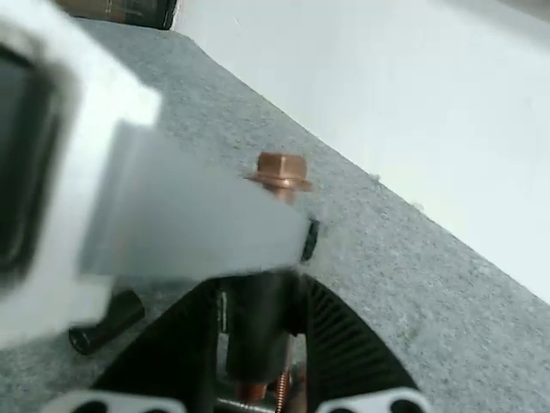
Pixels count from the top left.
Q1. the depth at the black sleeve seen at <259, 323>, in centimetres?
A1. I'd say 11.5 cm.

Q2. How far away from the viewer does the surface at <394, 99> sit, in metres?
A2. 0.456 m from the camera.

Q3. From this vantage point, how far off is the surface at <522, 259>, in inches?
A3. Looks like 16.1 in.

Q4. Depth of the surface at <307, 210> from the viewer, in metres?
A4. It's about 0.370 m away.

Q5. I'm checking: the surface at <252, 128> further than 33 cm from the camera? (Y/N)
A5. Y.

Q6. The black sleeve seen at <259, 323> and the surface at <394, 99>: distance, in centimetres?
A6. About 40.0 cm apart.

